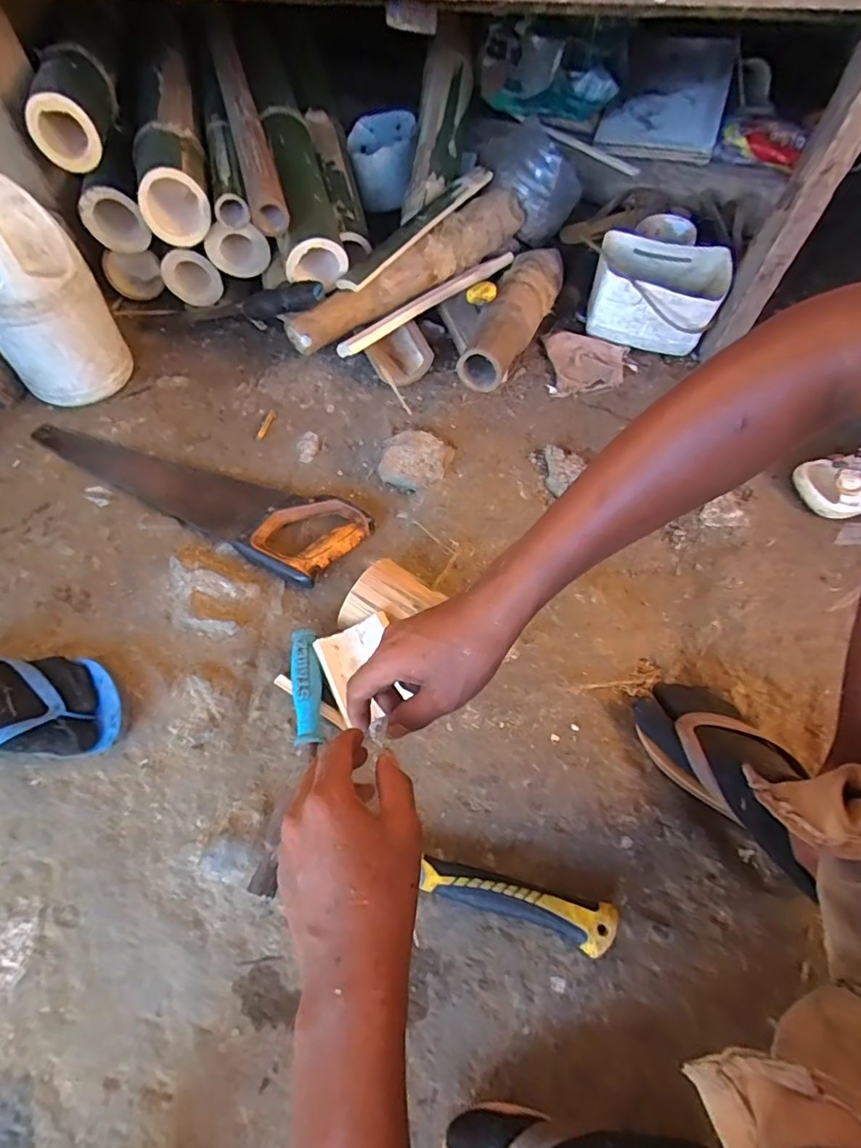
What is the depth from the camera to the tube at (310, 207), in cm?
79.5
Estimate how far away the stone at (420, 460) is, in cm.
72.4
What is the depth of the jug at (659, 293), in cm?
84.0
